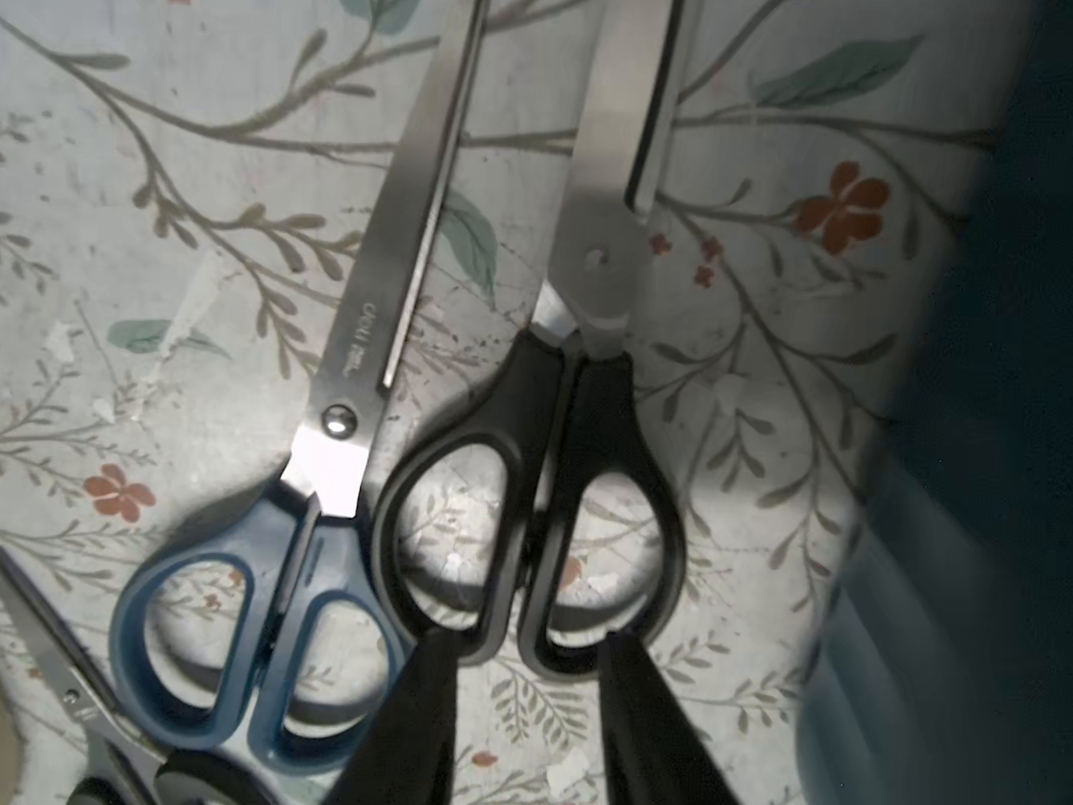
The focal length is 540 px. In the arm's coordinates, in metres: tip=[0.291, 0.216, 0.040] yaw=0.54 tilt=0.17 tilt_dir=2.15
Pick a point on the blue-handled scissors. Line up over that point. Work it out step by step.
Blue-handled scissors: pixel (294, 540)
Going straight down, the gripper lands at: (539, 569)
Error right in the image ≈ -0.053 m
Error up in the image ≈ 0.005 m
Image right, in the arm's axes = (cos(yaw), sin(yaw)) = (cos(0.54), sin(0.54)) = (0.858, 0.514)
Image up, in the arm's axes = (-sin(yaw), cos(yaw)) = (-0.514, 0.858)
Move = error right * image right + error up * image up = -0.053 * (0.858, 0.514) + 0.005 * (-0.514, 0.858) = (-0.048, -0.023) m
New position = tip + move = (0.291, 0.216) + (-0.048, -0.023) = (0.243, 0.193) m
Distance to move = sqrt((-0.048)^2 + (-0.023)^2) = 0.053 m
Lined up before the move (within 0.02 m)? 0.053 >= 0.02, so no
